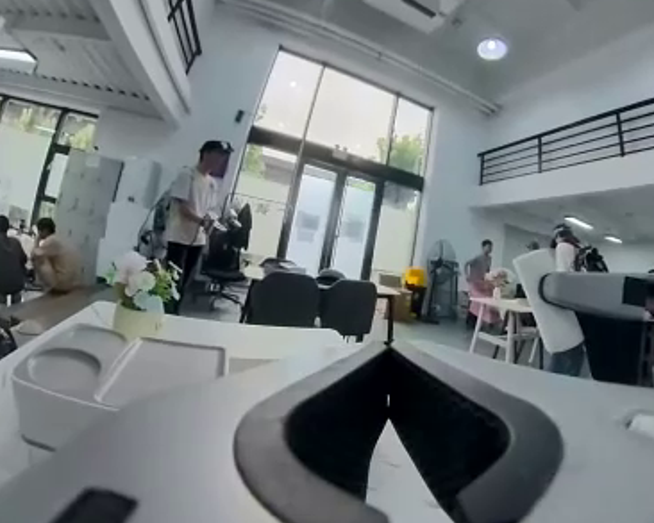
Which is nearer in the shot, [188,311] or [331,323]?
[331,323]

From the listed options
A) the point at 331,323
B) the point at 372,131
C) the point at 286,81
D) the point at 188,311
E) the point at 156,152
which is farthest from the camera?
the point at 372,131

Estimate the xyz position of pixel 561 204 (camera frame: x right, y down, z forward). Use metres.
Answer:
(4.793, -0.997, 4.154)

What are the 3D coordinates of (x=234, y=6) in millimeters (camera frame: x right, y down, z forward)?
(-1882, -4239, 3435)

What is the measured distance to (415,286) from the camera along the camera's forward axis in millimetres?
4872

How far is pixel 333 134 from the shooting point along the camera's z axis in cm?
458.4

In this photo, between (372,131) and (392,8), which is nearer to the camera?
(392,8)

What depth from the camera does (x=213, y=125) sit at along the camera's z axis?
3.877 meters

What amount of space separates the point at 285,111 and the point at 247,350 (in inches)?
181.81

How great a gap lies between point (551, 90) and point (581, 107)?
90.9 cm

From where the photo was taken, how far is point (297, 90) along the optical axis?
430.3 centimetres

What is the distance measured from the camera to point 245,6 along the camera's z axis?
3379 mm

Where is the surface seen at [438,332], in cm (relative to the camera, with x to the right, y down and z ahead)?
(171.8, 119.5, 408.4)

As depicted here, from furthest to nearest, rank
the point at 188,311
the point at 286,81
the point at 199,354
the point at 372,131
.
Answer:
the point at 372,131 > the point at 286,81 > the point at 188,311 > the point at 199,354

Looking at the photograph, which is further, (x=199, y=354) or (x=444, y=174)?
(x=444, y=174)

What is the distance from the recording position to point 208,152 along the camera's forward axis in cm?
234.1

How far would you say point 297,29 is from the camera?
3760 millimetres

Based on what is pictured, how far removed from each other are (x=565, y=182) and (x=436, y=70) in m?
3.488

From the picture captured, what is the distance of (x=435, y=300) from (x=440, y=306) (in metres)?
0.188

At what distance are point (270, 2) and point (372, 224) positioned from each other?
439.5 centimetres

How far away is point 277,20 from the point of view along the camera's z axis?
3.608 metres

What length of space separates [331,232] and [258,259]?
1.334 meters

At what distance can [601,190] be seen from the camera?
8.714 ft
